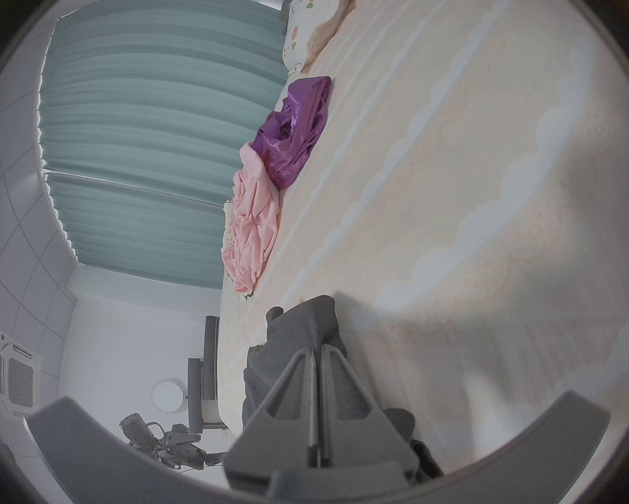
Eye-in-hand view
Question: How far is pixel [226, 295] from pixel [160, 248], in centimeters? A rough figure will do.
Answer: Just about 172 centimeters.

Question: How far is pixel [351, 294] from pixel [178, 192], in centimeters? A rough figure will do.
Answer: Just about 196 centimeters.

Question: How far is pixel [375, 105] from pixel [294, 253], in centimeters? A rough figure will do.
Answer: Just about 19 centimeters.

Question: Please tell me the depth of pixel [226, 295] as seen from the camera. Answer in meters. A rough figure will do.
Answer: Its depth is about 0.93 meters.

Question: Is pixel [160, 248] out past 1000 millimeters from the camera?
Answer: Yes

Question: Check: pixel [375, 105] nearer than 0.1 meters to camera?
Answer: No

